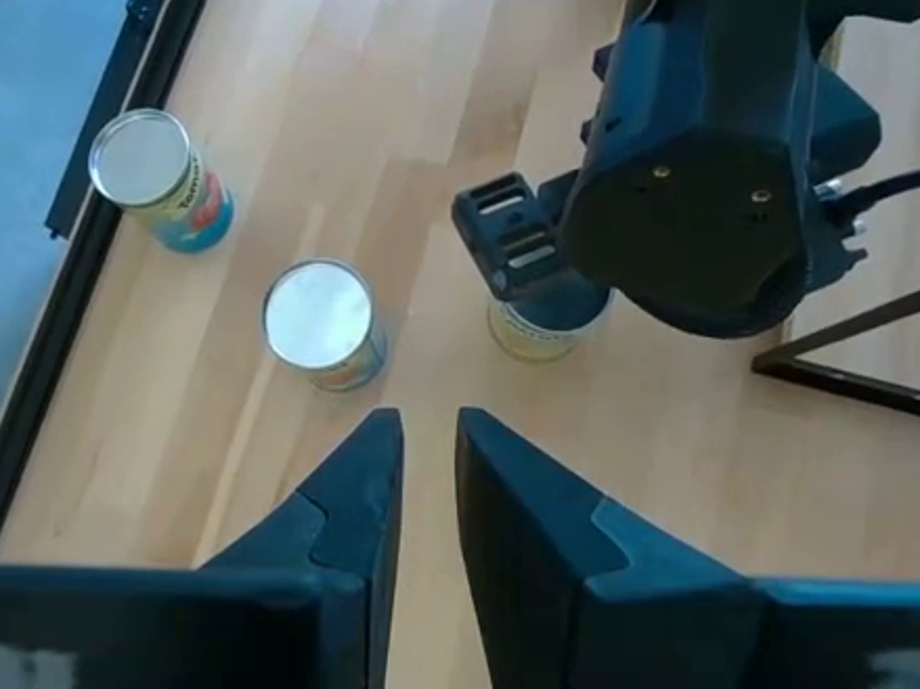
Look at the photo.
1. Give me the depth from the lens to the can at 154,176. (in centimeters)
roughly 44.3 centimeters
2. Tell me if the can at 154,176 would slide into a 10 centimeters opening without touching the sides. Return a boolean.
true
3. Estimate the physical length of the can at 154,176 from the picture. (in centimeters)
roughly 11.3 centimeters
